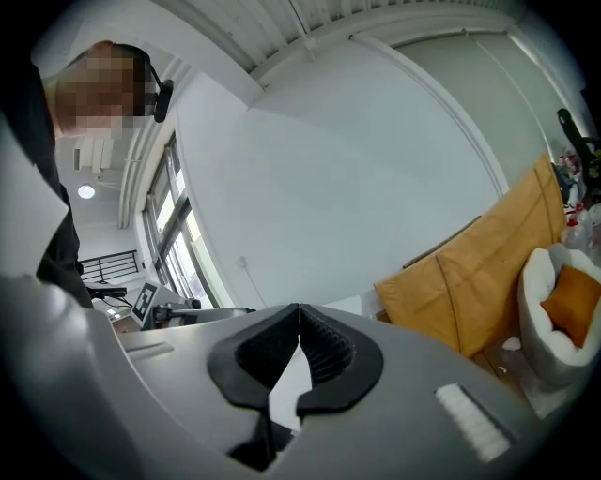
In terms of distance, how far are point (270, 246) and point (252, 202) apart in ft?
1.170

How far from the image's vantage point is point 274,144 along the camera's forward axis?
898 mm

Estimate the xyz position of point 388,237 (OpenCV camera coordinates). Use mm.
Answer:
(486, 13, 718)

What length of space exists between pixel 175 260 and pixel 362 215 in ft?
10.408

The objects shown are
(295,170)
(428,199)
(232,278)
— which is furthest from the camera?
(232,278)

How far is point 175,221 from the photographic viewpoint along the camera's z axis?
1935 millimetres

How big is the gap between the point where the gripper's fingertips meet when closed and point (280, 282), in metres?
0.966

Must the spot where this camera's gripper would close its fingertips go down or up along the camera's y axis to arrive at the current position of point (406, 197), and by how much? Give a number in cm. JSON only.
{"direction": "up", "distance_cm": 26.1}

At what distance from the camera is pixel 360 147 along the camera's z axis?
0.709 m

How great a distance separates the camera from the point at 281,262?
988 mm

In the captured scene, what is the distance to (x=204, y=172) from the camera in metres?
1.215

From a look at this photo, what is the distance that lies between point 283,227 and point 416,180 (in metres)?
0.859

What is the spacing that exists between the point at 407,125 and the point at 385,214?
22.34 inches

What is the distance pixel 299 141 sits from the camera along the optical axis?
831mm

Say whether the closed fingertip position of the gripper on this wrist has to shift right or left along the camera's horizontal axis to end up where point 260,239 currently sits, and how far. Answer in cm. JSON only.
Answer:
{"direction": "left", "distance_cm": 29.5}

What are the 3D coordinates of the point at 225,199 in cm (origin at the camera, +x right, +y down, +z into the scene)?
(-65.3, -31.4, 112.6)

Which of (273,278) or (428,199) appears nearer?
(428,199)

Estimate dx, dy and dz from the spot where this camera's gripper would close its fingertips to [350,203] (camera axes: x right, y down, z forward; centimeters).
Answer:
(29.0, -23.3, 66.7)

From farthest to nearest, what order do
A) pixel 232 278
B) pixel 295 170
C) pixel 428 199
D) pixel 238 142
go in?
pixel 232 278
pixel 238 142
pixel 295 170
pixel 428 199

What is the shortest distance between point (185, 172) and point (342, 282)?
2025 mm

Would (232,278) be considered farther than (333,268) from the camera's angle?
Yes

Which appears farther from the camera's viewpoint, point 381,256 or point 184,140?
point 184,140

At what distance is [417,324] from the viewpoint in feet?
1.901

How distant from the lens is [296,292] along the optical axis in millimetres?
975

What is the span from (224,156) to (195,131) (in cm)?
82.2

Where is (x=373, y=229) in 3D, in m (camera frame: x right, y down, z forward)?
(0.405, -0.034, 0.744)

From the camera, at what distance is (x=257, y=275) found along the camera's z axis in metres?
1.087
